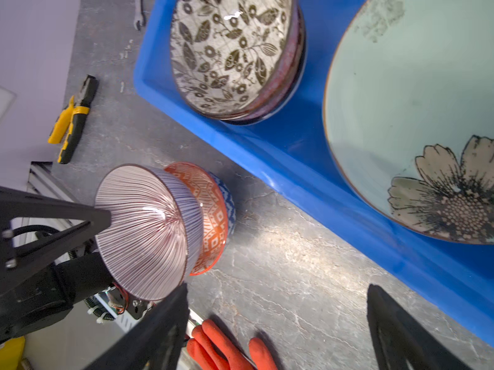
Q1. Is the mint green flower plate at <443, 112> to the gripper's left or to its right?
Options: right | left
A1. right

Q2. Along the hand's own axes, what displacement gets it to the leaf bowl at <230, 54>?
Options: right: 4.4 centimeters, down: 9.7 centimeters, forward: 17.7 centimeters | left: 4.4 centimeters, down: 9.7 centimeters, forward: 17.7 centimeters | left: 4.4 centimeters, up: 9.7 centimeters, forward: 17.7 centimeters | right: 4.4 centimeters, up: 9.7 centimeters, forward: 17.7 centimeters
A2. left: 4.4 centimeters, up: 9.7 centimeters, forward: 17.7 centimeters

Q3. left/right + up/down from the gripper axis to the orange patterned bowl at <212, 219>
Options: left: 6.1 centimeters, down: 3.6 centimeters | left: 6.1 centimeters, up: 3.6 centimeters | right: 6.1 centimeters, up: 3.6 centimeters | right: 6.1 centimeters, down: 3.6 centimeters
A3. left: 6.1 centimeters, down: 3.6 centimeters

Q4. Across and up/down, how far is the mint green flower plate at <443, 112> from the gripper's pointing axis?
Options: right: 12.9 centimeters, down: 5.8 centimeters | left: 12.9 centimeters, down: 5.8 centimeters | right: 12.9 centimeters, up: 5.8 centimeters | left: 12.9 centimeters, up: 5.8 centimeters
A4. right: 12.9 centimeters, up: 5.8 centimeters

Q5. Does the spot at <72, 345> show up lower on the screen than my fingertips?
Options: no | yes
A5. yes

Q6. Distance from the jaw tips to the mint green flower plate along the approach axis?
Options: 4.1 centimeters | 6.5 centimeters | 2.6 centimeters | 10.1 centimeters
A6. 10.1 centimeters

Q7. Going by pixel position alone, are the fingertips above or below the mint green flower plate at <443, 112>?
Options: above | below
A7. below

